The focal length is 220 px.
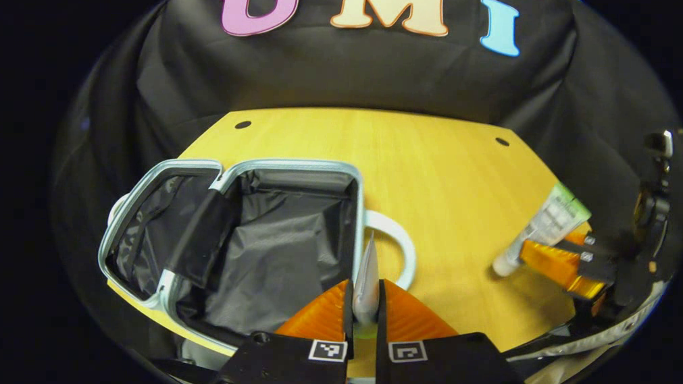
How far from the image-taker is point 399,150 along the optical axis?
51.1cm

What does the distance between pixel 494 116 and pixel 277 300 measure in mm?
922

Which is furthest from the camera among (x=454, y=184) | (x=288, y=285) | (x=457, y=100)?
(x=457, y=100)

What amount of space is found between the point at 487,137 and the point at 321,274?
0.70 metres

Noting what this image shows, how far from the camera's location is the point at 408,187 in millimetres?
412

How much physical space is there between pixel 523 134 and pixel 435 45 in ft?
1.94

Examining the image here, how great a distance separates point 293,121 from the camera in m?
0.64

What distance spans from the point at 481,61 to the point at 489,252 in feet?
2.22

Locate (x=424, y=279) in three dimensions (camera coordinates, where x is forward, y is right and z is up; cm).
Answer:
(26.6, 11.4, -14.1)

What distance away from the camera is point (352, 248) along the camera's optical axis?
0.825 ft

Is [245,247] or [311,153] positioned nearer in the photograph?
[245,247]

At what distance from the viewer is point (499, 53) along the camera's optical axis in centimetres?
43.1

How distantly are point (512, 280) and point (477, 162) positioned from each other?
14.09 inches

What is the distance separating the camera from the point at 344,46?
0.51 m

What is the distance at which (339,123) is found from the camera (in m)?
0.62

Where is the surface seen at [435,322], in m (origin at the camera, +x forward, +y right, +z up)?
(0.076, 0.042, -0.070)

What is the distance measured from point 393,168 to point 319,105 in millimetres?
413

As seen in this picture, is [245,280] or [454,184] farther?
[454,184]

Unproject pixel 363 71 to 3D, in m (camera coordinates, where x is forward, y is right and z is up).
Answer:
(0.575, 0.054, 0.428)

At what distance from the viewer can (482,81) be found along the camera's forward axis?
0.54 m

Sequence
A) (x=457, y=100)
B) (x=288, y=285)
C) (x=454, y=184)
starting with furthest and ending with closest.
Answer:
(x=457, y=100) > (x=454, y=184) > (x=288, y=285)

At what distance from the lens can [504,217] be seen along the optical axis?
0.34 metres

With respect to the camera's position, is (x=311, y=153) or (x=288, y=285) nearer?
(x=288, y=285)
